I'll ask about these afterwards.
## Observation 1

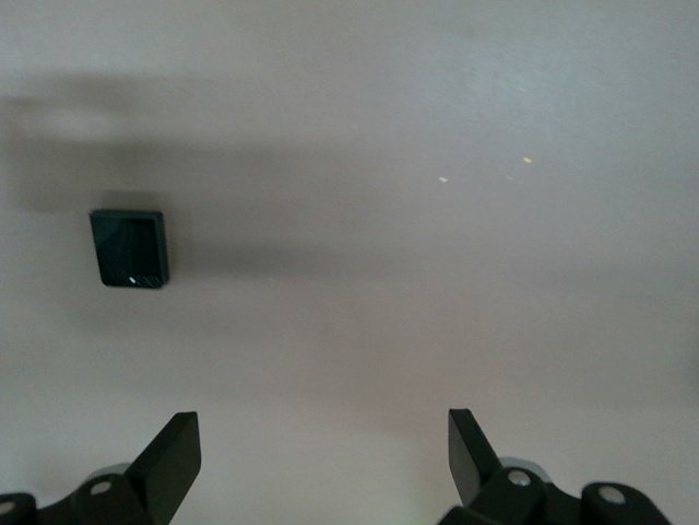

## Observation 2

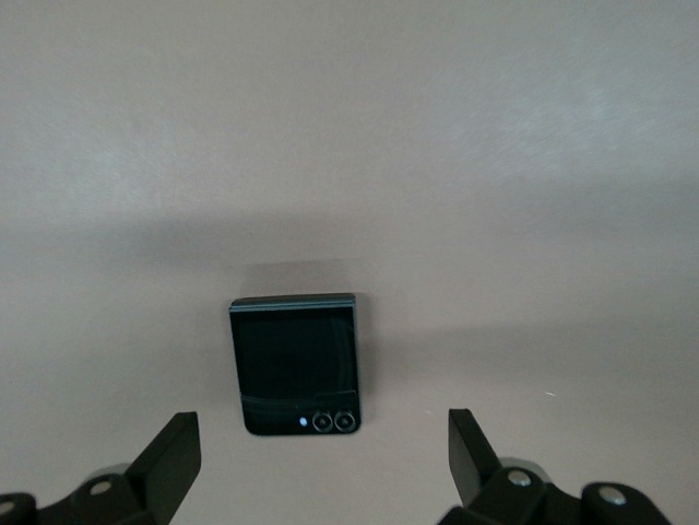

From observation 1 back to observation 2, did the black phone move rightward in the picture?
yes
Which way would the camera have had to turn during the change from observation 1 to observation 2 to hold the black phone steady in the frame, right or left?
right
